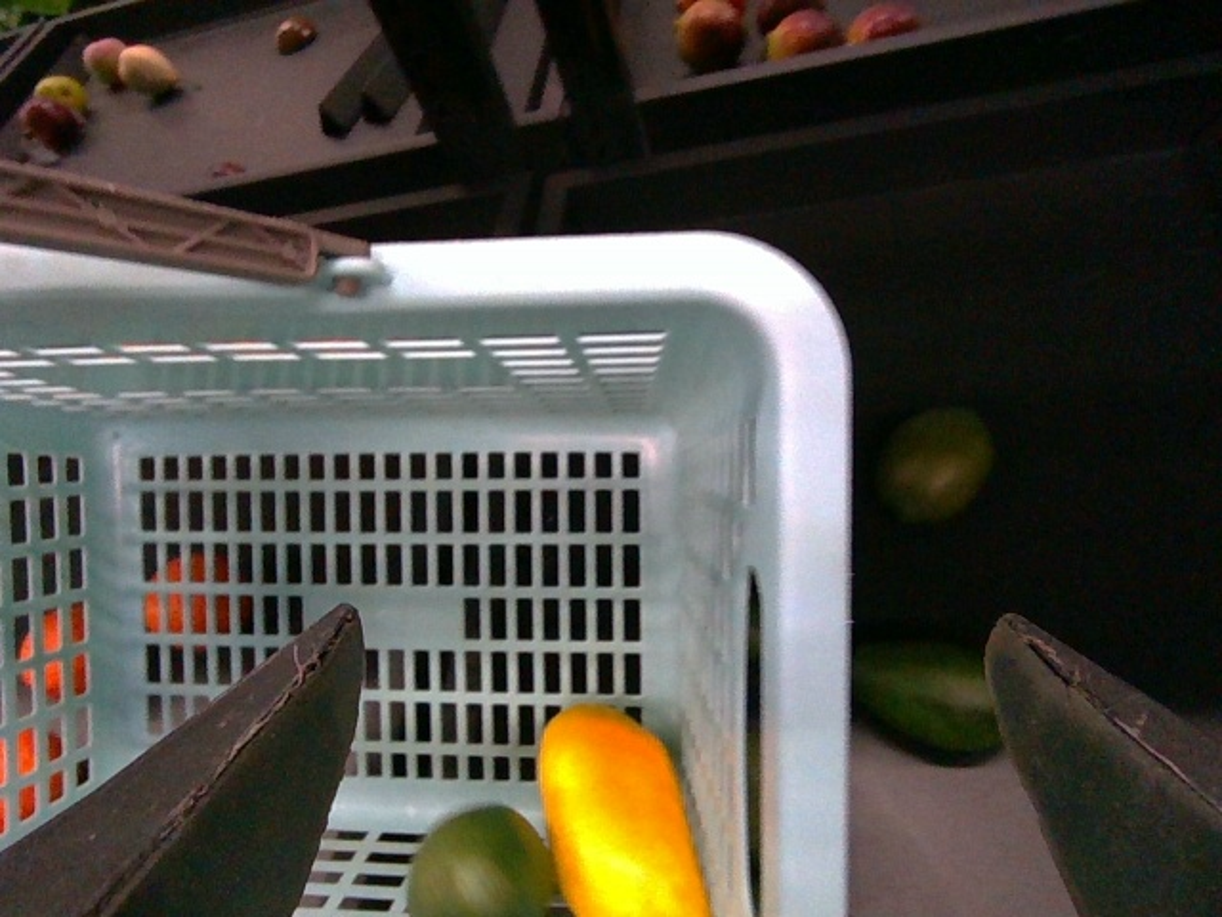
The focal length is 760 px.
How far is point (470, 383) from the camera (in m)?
0.303
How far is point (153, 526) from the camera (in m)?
0.416
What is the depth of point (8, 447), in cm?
34.8
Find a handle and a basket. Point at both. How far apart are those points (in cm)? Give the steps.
Handle: pixel (52, 209), depth ≈ 14.0 cm
Basket: pixel (537, 449), depth ≈ 39.9 cm
Gap in the image plane ≈ 7.6 cm
Depth gap = 39.9 − 14.0 = 25.9 cm
Distance = √(gap in the image plane² + depth gap²) = √(7.6² + 25.9²) = 27.0 cm
